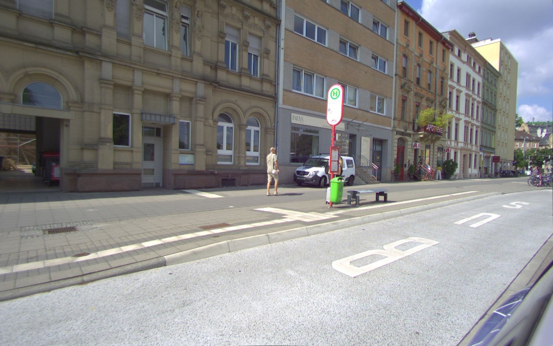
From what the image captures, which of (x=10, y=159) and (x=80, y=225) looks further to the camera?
(x=10, y=159)

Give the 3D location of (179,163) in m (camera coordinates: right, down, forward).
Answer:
(-4.05, -0.25, 12.46)

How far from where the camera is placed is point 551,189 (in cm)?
2010

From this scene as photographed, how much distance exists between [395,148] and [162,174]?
66.1 ft

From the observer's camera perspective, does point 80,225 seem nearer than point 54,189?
Yes

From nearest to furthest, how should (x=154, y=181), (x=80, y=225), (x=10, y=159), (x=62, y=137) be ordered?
(x=80, y=225), (x=62, y=137), (x=154, y=181), (x=10, y=159)

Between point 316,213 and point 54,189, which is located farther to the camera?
point 54,189

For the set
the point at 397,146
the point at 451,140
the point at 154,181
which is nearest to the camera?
the point at 154,181

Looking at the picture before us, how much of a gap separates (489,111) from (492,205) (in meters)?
44.7

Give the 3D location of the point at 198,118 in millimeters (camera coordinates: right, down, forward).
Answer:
(-3318, -2217, 12806)

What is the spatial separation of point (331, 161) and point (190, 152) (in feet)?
22.9

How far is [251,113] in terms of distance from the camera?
15.6m

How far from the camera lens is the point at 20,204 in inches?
303

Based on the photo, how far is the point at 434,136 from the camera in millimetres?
29057

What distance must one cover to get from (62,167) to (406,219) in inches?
461

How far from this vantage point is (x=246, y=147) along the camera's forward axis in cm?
1787

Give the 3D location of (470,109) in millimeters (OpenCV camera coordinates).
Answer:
(26672, -7852, 38661)

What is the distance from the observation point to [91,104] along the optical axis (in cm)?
1029

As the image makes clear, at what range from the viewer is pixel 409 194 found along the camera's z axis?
12763mm

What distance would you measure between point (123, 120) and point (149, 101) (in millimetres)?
2515

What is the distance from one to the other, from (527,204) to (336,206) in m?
8.91

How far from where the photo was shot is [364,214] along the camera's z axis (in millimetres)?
7214

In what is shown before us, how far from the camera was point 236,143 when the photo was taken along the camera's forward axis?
15.1m
